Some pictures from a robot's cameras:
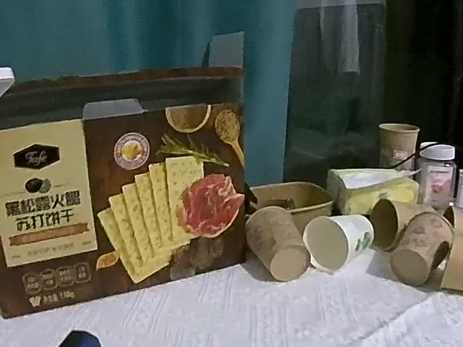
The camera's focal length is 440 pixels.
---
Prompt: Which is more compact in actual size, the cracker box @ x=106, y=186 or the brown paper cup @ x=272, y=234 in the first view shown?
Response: the brown paper cup

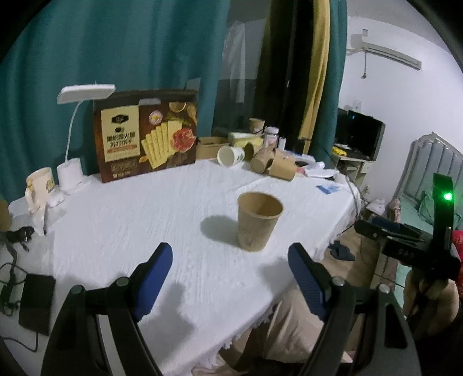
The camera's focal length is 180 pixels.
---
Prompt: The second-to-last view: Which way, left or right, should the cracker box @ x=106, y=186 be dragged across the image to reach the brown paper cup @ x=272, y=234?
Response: right

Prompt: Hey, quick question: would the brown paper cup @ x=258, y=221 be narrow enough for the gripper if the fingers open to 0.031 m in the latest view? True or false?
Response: false

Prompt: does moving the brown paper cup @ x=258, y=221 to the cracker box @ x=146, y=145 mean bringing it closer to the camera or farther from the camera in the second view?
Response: farther

